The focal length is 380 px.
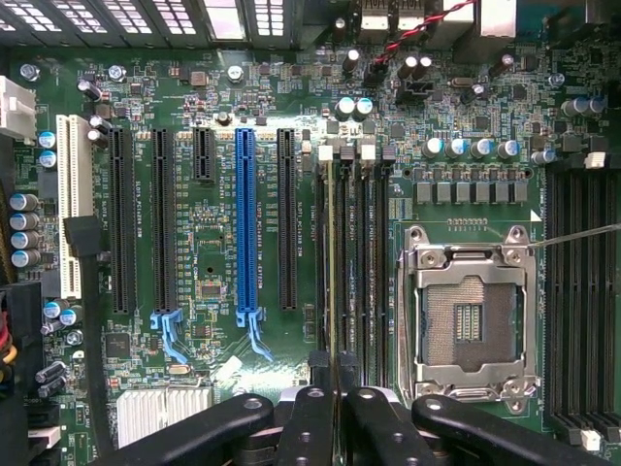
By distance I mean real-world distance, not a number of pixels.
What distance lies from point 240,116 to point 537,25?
0.16 meters

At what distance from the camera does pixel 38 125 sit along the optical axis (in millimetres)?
187

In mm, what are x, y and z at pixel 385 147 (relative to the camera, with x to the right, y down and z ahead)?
(36, -42, 178)

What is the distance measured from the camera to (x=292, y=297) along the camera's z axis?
19.2 cm

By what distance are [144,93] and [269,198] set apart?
8.2cm

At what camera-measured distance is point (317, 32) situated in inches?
7.61

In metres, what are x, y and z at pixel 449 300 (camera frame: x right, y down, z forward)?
(0.074, 0.033, 0.200)

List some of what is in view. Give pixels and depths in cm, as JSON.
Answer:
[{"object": "green motherboard", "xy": [213, 233], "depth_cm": 19.4}, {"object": "bare metal processor socket", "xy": [468, 320], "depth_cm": 20.1}]

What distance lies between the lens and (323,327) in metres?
0.20

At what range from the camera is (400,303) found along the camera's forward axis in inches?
7.85

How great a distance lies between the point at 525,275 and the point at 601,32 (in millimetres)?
138

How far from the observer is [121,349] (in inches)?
7.59

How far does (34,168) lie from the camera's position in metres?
0.19

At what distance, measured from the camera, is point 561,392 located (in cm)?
20.6

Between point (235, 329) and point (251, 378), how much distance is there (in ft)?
0.09
